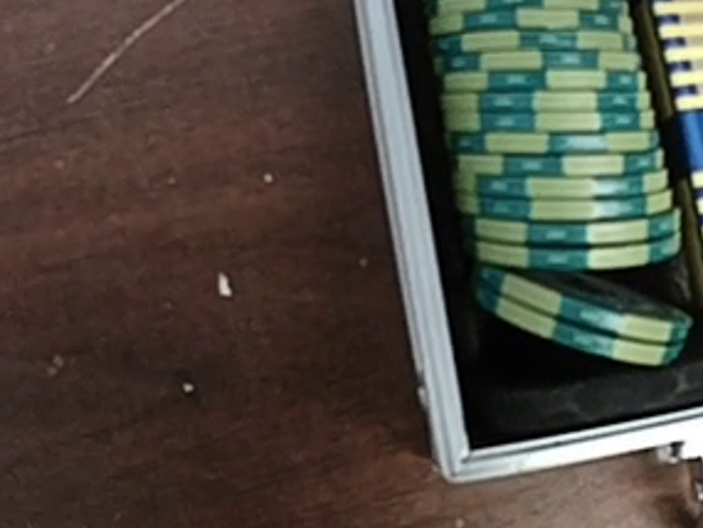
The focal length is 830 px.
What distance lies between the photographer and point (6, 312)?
0.17 metres

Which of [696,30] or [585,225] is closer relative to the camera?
[585,225]

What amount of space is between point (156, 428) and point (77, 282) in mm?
34

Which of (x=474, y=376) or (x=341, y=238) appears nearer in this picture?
(x=474, y=376)

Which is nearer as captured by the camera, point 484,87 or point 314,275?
point 484,87

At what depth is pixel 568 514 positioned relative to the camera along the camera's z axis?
16.1 cm

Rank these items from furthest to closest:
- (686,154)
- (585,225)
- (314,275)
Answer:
(314,275)
(686,154)
(585,225)

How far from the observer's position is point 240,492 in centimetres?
16.2

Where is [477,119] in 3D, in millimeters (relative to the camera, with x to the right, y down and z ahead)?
(21, -24, 136)

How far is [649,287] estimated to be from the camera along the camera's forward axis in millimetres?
148

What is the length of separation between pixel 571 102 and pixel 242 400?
0.09m

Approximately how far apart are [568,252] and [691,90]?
0.165 feet

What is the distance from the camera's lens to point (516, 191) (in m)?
0.13

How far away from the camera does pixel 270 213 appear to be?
0.17 metres

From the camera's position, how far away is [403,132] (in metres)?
0.14

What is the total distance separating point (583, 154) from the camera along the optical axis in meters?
0.13

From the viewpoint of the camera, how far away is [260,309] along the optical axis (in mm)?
168

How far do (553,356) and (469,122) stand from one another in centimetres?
4.2

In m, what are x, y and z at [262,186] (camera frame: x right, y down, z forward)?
(-0.019, -0.016, 0.172)

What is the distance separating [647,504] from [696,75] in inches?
3.50

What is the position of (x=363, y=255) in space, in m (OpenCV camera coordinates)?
(0.003, -0.002, 0.169)

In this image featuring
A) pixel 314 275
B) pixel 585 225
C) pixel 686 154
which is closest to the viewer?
pixel 585 225

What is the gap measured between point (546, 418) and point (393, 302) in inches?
1.90
